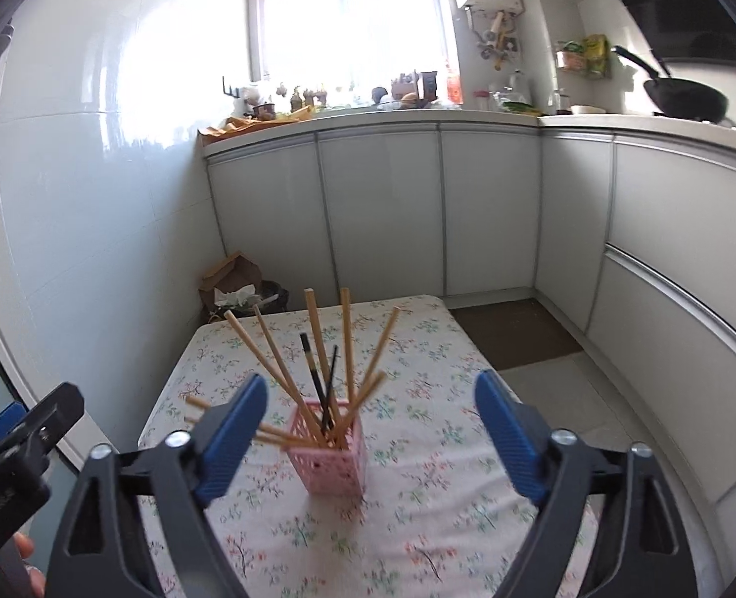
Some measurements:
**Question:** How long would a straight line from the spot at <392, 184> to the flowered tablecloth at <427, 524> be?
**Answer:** 0.930 m

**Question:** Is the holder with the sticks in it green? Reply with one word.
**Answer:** Pink

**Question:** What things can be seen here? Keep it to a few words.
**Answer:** Table, tablecloth, stick holder, sticks, cupboards, counter, frying pan, window, floor mat, gripper

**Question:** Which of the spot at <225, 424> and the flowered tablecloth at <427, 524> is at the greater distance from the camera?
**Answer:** the flowered tablecloth at <427, 524>

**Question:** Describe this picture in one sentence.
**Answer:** A gripper with two blue-padded fingers faces a holder of sticks standing on a cloth-covered table in a kitchen with pale cupboards.

